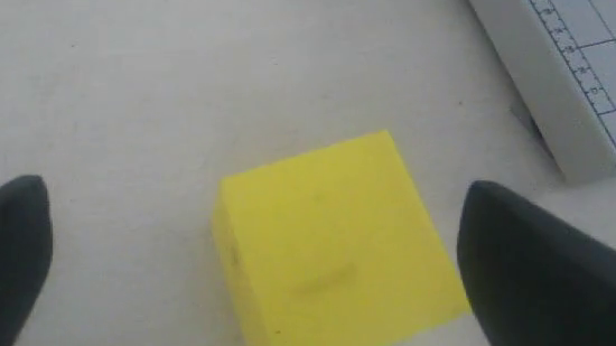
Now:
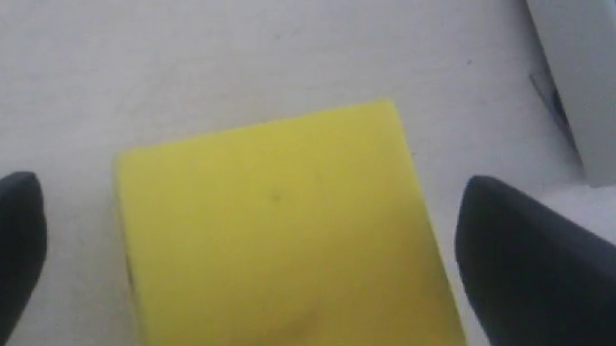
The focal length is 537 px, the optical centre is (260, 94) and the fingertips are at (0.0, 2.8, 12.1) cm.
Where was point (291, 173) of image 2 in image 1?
[325, 182]
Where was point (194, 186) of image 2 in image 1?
[268, 194]
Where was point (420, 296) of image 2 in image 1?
[421, 252]
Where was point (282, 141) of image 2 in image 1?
[318, 163]
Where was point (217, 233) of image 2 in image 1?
[286, 221]
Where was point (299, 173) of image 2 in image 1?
[331, 181]
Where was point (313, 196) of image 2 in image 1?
[341, 195]
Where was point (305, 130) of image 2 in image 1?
[331, 155]
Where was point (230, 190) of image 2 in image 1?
[289, 195]
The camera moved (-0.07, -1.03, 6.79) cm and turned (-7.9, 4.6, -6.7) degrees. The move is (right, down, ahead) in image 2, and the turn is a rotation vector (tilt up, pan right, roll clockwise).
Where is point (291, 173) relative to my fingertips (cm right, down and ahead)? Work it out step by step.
Match in image 1: (325, 182)
Lens distortion: small
Corrected for the turn = (325, 182) rotated by (7.9, -4.6, 6.7) degrees = (275, 111)
Shift in y = 111 - 173 = -62 px
Pixels from centre = 111 - 94 = 17 px
Depth = (focal length * move down - pixels from centre * move ahead) / shift = (537 * (-1.03) - 17 * 6.79) / (-62) = (-553.11 - 115.43) / (-62) = -668.54 / (-62) = 10.8 cm
Right of the camera = (x - centre x) * depth / focal length = (291 - 260) * 10.8 / 537 = 0.6 cm
Down from the camera = (y - centre y) * depth / focal length = (173 - 94) * 10.8 / 537 = 1.6 cm
Offset = (right, down, depth) - fingertips = (0.6, 1.6, 10.8) - (0.0, 2.8, 12.1) = (0.6, -1.2, -1.3) cm
Is that point where the fingertips would close? maybe
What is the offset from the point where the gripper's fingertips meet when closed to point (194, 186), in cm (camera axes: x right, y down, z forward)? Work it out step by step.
Match in image 1: (268, 194)
Lens distortion: small
Corrected for the turn = (268, 194) rotated by (7.9, -4.6, 6.7) degrees = (218, 117)
Shift in y = 117 - 186 = -69 px
Pixels from centre = 117 - 94 = 23 px
Depth = (focal length * move down - pixels from centre * move ahead) / shift = (537 * (-1.03) - 23 * 6.79) / (-69) = (-553.11 - 156.17) / (-69) = -709.28 / (-69) = 10.3 cm
Right of the camera = (x - centre x) * depth / focal length = (194 - 260) * 10.3 / 537 = -1.3 cm
Down from the camera = (y - centre y) * depth / focal length = (186 - 94) * 10.3 / 537 = 1.8 cm
Offset = (right, down, depth) - fingertips = (-1.3, 1.8, 10.3) - (0.0, 2.8, 12.1) = (-1.3, -1.0, -1.8) cm
Is that point where the fingertips would close? maybe
